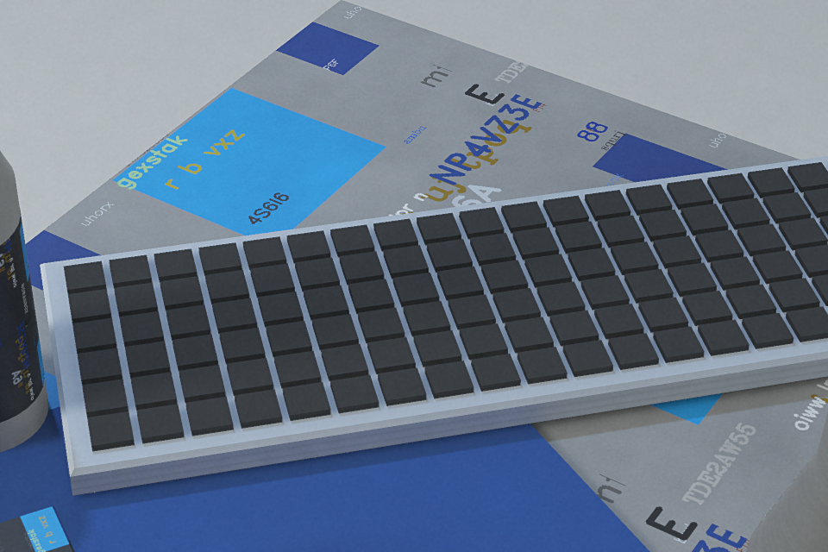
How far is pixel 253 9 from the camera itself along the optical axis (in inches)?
95.59

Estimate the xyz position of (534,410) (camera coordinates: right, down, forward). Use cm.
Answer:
(4.7, 5.3, 78.5)

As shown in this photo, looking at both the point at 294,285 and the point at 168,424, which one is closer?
the point at 168,424

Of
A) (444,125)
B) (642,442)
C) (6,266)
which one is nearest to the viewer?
(6,266)

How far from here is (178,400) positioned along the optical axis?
2.562ft

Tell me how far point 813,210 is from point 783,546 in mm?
366

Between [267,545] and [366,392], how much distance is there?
0.076 meters

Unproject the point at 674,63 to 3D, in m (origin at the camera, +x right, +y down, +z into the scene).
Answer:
(0.305, -0.248, 2.341)

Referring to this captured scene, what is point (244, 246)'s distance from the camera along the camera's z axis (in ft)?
2.794

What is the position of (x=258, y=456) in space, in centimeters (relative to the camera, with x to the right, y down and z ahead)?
(-6.0, 6.9, 76.7)

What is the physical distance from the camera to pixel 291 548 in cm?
73.9

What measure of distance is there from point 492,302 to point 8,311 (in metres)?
0.202

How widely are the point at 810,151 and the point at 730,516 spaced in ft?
4.927

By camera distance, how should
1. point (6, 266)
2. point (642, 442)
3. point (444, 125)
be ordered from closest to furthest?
point (6, 266), point (642, 442), point (444, 125)

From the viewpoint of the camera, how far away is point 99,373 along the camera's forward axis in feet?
2.587

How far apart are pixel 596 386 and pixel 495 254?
88 mm

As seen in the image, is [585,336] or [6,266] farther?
[585,336]

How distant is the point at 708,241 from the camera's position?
0.856 meters

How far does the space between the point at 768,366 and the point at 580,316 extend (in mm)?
78

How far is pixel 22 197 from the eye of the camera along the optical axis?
2.131 m

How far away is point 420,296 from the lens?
826 mm

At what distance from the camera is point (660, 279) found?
83.6 cm
